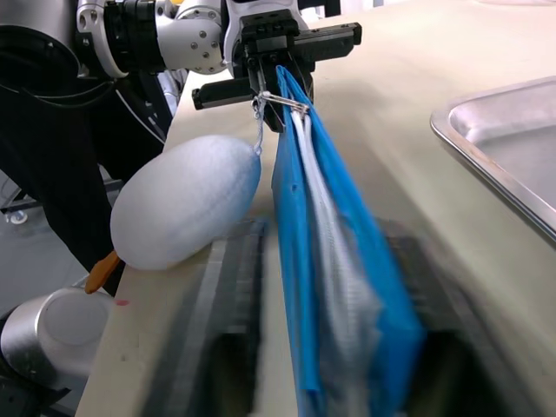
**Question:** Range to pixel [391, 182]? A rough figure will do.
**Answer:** about 21 cm

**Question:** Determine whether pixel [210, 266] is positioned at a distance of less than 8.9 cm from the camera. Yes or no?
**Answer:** yes

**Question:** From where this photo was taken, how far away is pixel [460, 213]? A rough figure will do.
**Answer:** about 18 cm

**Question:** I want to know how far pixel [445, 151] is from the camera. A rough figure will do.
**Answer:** about 22 cm

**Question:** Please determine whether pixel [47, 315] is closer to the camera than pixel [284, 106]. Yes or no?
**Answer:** no

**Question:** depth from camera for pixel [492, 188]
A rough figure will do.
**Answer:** about 19 cm

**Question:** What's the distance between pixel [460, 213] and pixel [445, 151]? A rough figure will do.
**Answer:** about 6 cm

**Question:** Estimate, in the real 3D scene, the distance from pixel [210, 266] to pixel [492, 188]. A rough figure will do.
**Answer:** about 18 cm

